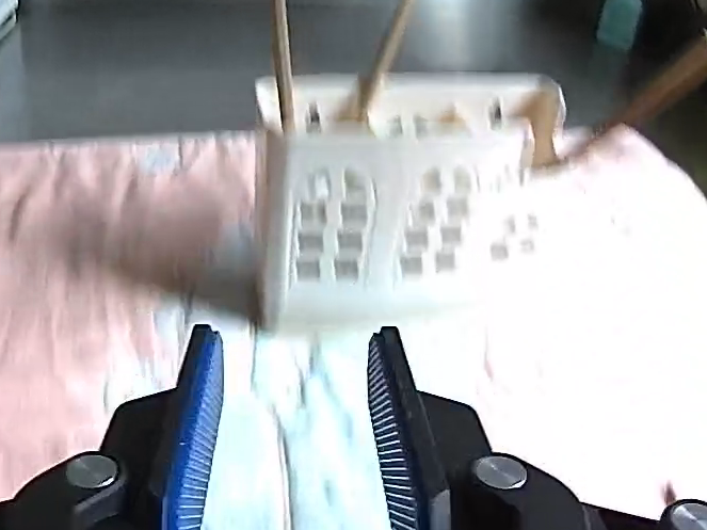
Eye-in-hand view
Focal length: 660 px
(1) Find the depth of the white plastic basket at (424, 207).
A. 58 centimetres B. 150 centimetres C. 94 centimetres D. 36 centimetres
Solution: D. 36 centimetres
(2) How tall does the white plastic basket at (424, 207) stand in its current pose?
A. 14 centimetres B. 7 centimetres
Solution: A. 14 centimetres
